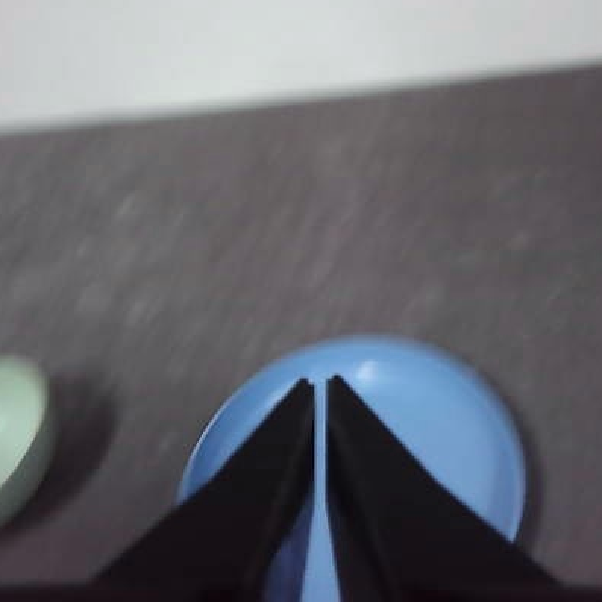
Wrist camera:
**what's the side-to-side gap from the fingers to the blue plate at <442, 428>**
right 3.1 inches

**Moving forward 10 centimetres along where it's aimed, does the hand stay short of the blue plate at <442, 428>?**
yep

